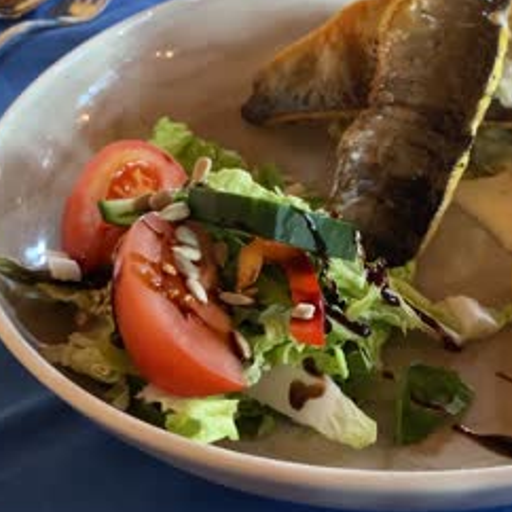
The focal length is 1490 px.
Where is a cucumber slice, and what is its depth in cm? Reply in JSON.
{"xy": [276, 223], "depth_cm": 39.9}
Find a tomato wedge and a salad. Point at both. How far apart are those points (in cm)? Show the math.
Tomato wedge: pixel (172, 316), depth ~ 39.3 cm
Salad: pixel (235, 301), depth ~ 40.8 cm
Difference in the image plane ~ 1.6 cm
Depth difference = 40.8 - 39.3 = 1.5 cm
Total distance = sqrt(difference in the image plane**2 + depth difference**2) = sqrt(1.6**2 + 1.5**2) = 2.2 cm
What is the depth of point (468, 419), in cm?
42.6
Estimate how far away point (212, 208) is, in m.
0.404
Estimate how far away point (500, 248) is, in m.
0.497
